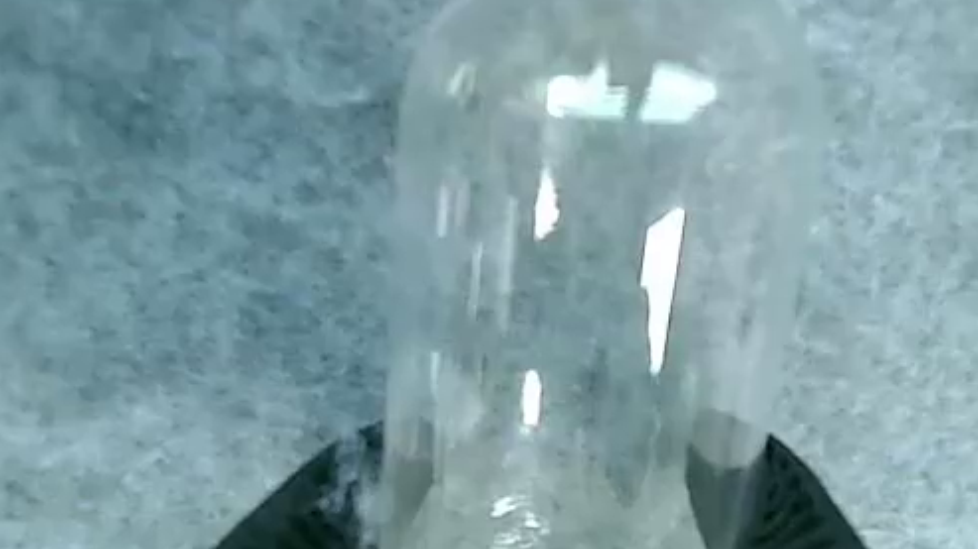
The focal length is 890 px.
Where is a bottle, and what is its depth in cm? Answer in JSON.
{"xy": [606, 143], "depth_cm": 10.1}
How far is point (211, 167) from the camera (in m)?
0.111
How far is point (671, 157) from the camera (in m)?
0.102
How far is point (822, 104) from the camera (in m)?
0.106
